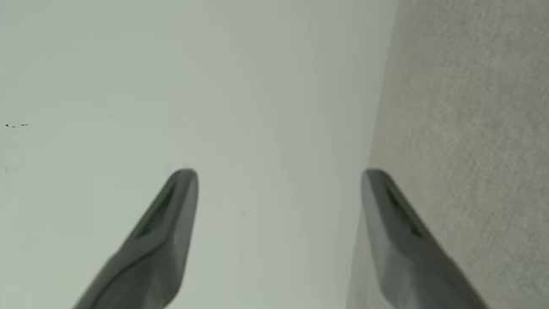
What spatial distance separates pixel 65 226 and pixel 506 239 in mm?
767

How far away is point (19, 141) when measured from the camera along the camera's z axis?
0.662 meters

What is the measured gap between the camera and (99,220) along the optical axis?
760 mm

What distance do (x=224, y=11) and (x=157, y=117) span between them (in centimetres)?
19.8

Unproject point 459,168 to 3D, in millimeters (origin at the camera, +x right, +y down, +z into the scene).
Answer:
(107, 8, 238)

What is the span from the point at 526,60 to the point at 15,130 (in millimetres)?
703

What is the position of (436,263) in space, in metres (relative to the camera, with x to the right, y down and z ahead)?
(0.030, 0.020, 0.077)

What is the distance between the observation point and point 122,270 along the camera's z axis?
0.253 ft

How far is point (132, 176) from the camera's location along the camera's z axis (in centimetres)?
70.8

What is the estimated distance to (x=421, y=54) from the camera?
0.978 ft

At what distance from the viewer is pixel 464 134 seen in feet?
0.760

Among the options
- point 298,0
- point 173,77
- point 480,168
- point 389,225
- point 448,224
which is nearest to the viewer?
point 389,225

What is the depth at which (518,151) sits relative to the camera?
0.606 ft

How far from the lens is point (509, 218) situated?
0.628 feet

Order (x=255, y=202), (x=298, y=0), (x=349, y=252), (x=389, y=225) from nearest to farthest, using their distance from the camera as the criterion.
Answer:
(x=389, y=225) < (x=298, y=0) < (x=255, y=202) < (x=349, y=252)

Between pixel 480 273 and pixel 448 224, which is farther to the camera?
pixel 448 224

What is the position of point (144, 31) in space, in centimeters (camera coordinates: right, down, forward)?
(-17.9, -16.9, 56.7)

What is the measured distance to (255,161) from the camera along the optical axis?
69.0 cm

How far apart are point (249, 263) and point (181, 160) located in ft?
0.902

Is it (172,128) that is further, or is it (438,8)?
(172,128)

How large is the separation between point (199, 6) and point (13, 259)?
0.639m

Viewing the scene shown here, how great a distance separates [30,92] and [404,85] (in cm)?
55.1
